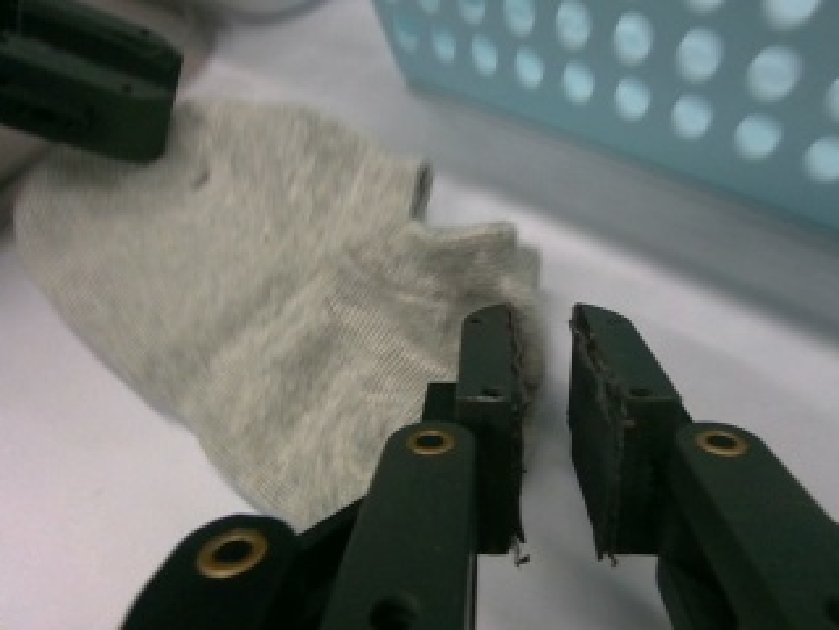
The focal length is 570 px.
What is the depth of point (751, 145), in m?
0.123
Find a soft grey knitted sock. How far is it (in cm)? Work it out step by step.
Position in the image: (239, 263)
Opposite edges: (164, 406), (400, 160)
Size in pixels = sqrt((400 - 164)^2 + (406 - 160)^2) = 341 px
Real size: about 8.3 cm
Distance from the camera = focal length * real size / size in pixels = 570 * 8.3 / 341 = 13.9 cm
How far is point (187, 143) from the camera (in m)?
0.168
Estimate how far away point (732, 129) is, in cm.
12.3
